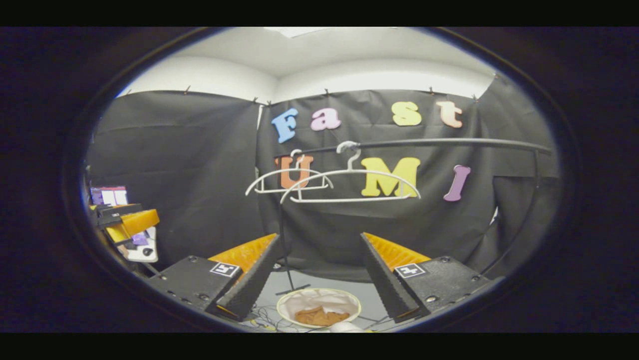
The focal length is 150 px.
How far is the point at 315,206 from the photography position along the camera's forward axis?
111.9 centimetres

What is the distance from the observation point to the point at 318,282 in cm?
111.4

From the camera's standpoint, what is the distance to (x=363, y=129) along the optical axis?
842 mm

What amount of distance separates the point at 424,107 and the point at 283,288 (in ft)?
6.463

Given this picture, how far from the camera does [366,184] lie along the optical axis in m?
0.916

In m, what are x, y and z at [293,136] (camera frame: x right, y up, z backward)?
(-0.189, 0.454, -1.019)

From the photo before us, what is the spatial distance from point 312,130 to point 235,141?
1.848ft

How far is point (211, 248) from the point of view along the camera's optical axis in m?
0.946

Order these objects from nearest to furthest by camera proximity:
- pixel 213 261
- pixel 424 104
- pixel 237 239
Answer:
pixel 213 261 < pixel 424 104 < pixel 237 239

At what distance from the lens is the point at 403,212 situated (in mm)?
849

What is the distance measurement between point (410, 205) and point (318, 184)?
2.075ft

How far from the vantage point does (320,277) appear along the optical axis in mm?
1148

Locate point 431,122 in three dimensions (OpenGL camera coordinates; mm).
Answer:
(708, 498, -628)

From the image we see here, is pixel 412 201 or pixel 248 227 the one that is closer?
pixel 412 201

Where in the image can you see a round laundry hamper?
[319, 305]

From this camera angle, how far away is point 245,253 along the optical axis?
3.96 inches

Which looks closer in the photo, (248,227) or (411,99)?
(411,99)

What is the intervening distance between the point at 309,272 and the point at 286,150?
3.958ft
